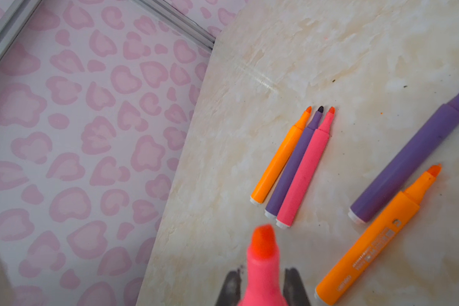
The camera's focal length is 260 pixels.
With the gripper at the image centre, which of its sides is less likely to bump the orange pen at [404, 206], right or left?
left
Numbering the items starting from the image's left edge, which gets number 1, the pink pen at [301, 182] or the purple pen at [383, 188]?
the pink pen
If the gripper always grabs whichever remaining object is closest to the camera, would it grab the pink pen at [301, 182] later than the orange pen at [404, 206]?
yes
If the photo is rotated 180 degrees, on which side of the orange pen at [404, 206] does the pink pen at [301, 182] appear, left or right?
right
